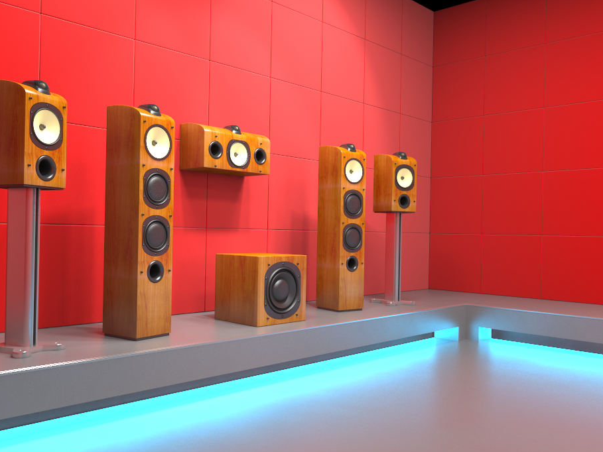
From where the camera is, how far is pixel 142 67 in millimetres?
3180

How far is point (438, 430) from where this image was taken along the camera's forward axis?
2209 mm

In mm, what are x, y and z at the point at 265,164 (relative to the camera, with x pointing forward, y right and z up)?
(3529, -215, 368)

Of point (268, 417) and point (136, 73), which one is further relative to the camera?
point (136, 73)

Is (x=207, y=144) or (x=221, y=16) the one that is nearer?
(x=207, y=144)

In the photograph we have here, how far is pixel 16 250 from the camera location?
227 centimetres

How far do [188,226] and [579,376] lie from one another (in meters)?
2.29

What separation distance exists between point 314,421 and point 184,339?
705mm

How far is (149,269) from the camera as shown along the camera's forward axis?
8.46ft

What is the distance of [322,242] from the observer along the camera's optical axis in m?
3.74

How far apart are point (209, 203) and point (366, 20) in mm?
2121

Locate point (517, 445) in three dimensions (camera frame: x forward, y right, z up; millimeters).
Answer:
(2066, 758, -771)

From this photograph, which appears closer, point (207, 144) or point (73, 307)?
point (73, 307)

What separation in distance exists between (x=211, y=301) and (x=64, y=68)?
1525 millimetres

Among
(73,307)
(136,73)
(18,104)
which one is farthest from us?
(136,73)

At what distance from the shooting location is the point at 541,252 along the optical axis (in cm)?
462

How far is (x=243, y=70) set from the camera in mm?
3700

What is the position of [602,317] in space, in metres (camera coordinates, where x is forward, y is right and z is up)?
(3.64, 1.85, -0.56)

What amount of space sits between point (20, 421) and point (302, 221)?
2.34 metres

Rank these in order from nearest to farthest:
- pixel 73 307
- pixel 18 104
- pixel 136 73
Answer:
pixel 18 104 → pixel 73 307 → pixel 136 73

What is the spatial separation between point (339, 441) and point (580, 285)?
307cm

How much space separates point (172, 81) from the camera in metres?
3.32

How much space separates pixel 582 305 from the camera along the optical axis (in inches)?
166
